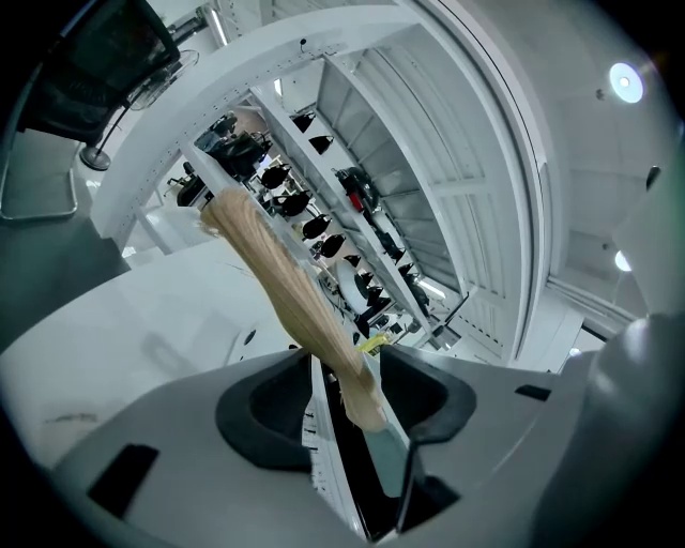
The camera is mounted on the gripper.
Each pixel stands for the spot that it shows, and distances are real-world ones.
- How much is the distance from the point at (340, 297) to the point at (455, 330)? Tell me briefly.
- About 456 cm apart.
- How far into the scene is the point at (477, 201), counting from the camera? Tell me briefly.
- About 152 cm.
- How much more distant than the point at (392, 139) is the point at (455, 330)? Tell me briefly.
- Close to 322 cm.
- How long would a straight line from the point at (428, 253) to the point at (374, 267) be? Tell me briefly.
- roughly 51 cm
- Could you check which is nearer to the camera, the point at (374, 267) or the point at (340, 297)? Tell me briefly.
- The point at (340, 297), by the look of it.
